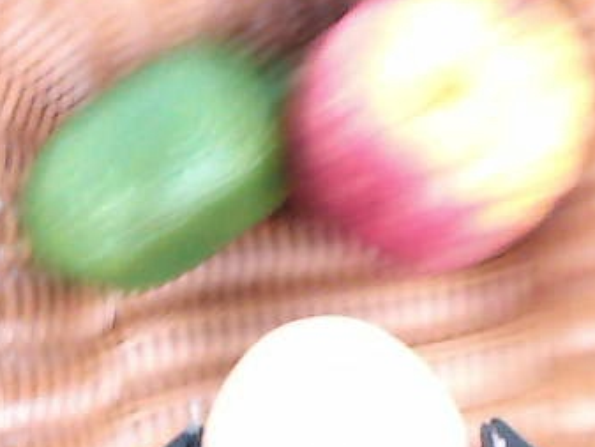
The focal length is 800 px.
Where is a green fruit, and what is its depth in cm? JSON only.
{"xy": [165, 168], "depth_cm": 20.4}
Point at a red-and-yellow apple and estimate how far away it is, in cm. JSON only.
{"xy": [444, 103], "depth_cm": 18.9}
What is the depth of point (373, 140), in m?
0.187
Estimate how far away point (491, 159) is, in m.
0.193
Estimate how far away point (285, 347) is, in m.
0.117
